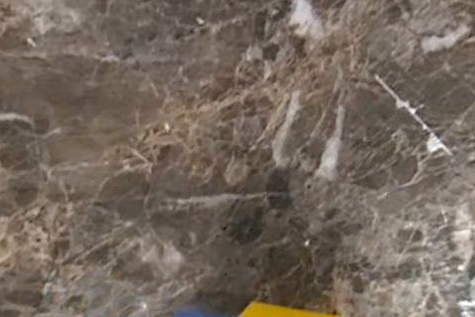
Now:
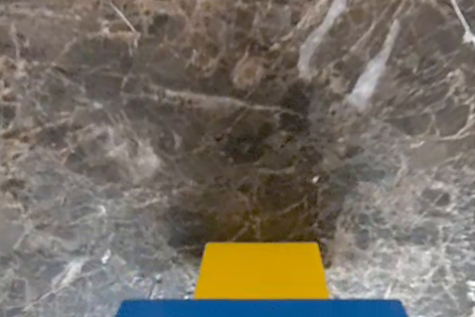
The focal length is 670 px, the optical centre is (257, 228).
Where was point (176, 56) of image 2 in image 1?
[181, 173]
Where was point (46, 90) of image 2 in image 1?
[89, 221]
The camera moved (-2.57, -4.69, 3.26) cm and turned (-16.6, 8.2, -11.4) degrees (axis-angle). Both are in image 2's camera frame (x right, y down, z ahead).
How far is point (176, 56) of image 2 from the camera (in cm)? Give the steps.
In image 1: (181, 173)
Lens distortion: small, but non-square pixels can throw off triangulation
Depth ≈ 17.5 cm
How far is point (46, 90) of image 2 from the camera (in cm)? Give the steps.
In image 1: (89, 221)
Lens distortion: small, but non-square pixels can throw off triangulation
Depth ≈ 17.7 cm
